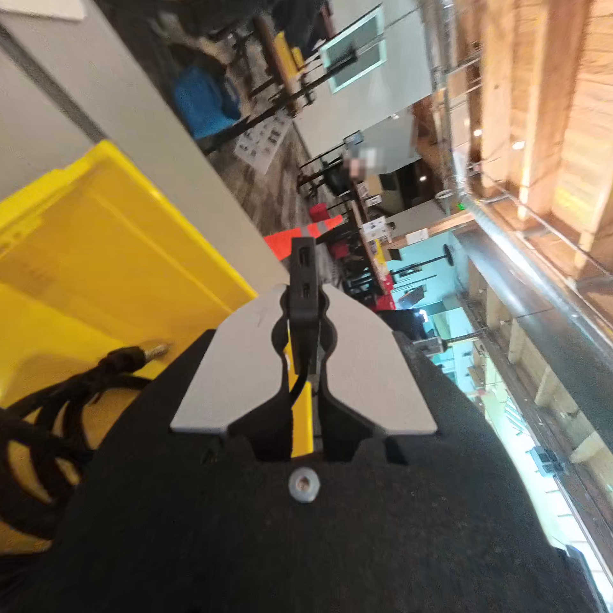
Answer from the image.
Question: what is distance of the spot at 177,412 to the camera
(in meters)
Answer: 0.066 meters or so.

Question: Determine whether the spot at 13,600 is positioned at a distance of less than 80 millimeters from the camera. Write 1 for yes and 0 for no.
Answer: 0

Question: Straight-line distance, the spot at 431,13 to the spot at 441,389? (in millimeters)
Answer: Somewhere around 6189 millimeters.

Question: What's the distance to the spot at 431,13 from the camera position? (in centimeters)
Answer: 391.2 centimeters.

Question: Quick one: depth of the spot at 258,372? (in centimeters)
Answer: Estimated at 7.8 centimeters.

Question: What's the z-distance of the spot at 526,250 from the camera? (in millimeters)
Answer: Approximately 3784 millimeters.

